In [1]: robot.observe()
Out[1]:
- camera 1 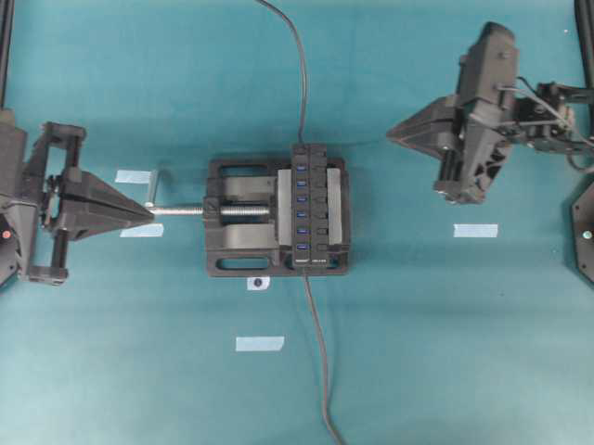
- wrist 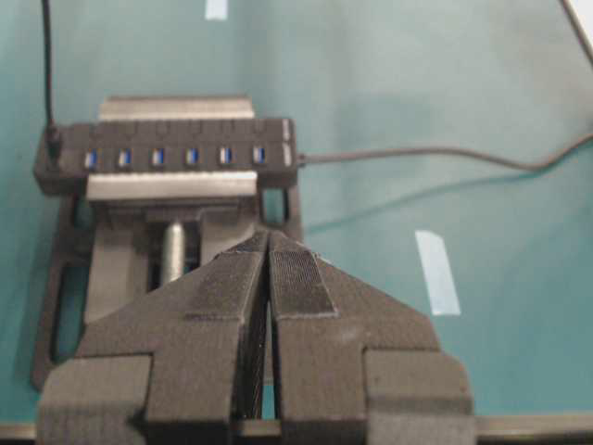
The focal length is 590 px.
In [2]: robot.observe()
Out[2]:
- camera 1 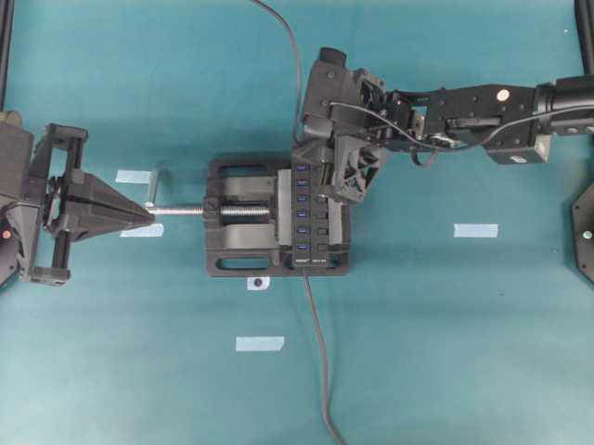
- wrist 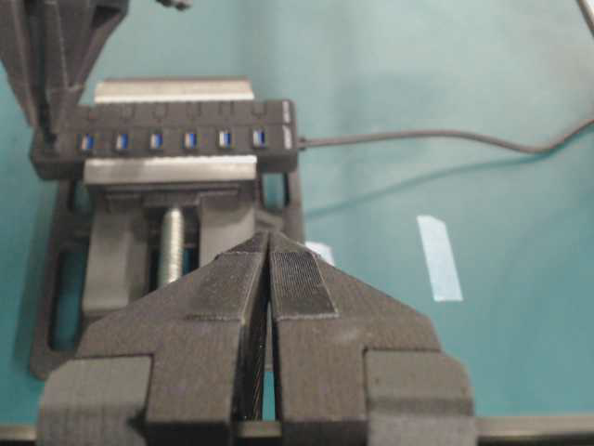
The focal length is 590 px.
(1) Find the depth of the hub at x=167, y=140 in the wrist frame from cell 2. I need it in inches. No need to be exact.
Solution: approx. 14 in
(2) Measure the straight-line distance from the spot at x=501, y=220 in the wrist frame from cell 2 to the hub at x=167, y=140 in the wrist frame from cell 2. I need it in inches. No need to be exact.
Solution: approx. 9 in
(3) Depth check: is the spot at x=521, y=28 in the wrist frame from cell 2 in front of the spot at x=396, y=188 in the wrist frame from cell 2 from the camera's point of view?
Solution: no
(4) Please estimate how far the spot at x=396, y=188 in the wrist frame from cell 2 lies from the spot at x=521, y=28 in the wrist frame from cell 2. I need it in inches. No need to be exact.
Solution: approx. 8 in
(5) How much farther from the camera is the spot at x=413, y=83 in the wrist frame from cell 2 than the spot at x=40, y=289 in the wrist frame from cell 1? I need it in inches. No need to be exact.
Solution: 4 in
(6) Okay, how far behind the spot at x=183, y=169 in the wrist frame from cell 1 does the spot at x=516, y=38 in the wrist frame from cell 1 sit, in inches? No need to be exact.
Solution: approx. 6 in
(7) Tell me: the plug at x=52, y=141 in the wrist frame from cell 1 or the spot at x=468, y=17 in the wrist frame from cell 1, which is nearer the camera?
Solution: the plug at x=52, y=141 in the wrist frame from cell 1
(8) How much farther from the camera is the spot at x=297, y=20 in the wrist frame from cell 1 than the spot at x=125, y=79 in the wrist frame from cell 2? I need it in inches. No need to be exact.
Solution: 5 in
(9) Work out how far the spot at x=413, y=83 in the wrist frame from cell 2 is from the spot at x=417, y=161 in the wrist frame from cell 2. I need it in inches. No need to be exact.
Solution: approx. 3 in
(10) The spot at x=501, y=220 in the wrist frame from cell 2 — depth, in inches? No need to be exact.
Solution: approx. 16 in
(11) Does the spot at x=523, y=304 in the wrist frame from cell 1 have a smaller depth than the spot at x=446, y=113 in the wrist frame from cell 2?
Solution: yes
